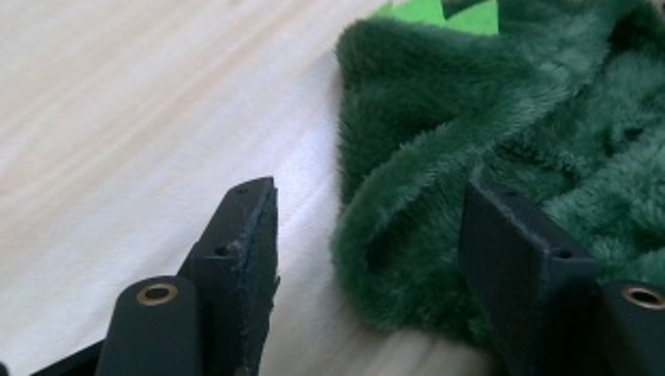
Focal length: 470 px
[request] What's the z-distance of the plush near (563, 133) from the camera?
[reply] The depth is 5.2 in.
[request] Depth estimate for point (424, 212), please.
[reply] Around 4.4 in.
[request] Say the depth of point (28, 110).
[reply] Maybe 5.7 in.
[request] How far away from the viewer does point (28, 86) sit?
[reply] It's roughly 5.8 in from the lens.
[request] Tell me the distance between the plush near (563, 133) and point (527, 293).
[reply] Close to 3.0 in.
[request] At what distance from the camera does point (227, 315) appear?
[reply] It's 2.9 in away.
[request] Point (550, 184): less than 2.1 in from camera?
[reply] no
